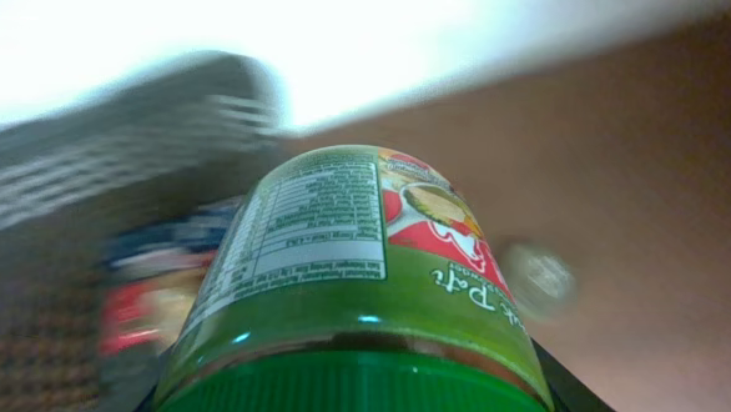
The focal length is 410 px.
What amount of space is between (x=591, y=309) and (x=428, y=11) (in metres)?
0.41

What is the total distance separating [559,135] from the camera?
56.7 centimetres

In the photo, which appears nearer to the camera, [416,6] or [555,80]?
[416,6]

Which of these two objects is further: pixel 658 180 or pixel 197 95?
pixel 658 180

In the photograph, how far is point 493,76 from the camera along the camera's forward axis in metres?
0.62

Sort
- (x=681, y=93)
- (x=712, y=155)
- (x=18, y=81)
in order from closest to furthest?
(x=18, y=81) < (x=712, y=155) < (x=681, y=93)

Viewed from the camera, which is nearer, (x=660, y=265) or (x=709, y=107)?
(x=660, y=265)

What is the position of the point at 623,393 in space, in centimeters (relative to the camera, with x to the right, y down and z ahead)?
(27.8, 20.3, 44.5)

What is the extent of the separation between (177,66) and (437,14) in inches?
12.29

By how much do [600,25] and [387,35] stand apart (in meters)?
0.32

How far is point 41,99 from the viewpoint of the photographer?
490 mm

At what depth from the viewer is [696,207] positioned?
49.6 cm

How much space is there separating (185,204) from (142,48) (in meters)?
0.20

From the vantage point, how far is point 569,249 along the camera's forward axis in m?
0.51

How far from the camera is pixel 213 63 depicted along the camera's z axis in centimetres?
37.3

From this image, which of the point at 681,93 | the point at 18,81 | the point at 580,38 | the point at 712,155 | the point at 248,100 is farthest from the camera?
the point at 580,38

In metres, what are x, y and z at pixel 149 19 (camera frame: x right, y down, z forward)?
(-0.234, -0.201, 0.423)

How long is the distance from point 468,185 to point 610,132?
202 mm

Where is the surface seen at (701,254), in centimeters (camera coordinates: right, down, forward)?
(39.0, 5.6, 47.7)

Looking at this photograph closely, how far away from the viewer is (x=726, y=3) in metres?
0.57

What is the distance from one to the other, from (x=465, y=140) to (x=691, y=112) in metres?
0.29

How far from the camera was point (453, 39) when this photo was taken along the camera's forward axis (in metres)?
0.54

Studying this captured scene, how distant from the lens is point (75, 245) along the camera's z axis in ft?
1.79
